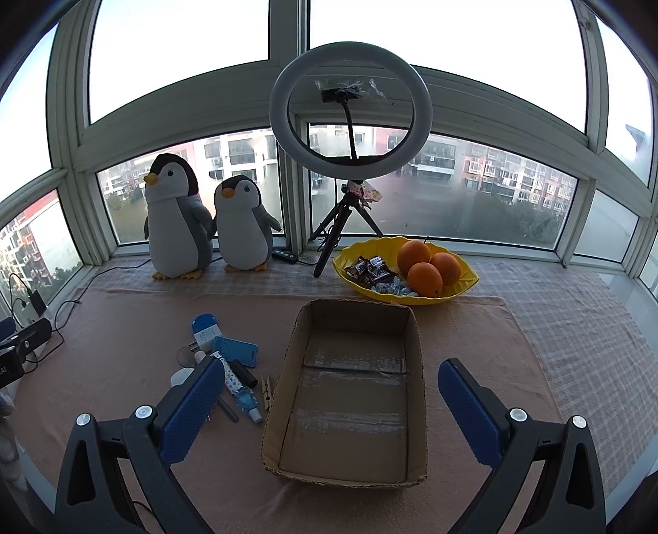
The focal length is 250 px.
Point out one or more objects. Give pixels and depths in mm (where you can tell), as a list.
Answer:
- empty cardboard box (349, 394): 324 mm
- tripod (349, 123): 361 mm
- black marker (243, 373): 340 mm
- clothespin (267, 391)
- printed tube (241, 392): 319 mm
- blue card case (237, 350): 373 mm

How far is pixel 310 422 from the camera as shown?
0.290m

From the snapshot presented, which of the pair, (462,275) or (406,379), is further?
(462,275)

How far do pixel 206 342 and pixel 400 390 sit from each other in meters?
0.309

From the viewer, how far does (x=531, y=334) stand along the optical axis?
1.284 ft

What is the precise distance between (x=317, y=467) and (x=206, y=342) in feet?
0.844

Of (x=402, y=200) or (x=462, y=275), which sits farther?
(x=402, y=200)

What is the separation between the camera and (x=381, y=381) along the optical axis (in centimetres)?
33.9

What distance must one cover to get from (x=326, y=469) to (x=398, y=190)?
0.580 metres

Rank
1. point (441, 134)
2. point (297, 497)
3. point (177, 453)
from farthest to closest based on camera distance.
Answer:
point (441, 134) > point (297, 497) > point (177, 453)

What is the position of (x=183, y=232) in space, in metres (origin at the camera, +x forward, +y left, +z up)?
(0.498, 0.328, 0.119)

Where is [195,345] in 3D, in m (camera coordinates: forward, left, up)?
(0.384, 0.228, -0.103)

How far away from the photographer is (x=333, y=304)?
1.295ft

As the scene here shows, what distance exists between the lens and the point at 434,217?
607 mm

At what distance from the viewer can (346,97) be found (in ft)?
1.161

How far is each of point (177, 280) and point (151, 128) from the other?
0.383 m

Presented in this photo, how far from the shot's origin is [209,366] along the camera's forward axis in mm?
97

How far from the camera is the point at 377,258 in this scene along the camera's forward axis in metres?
0.531
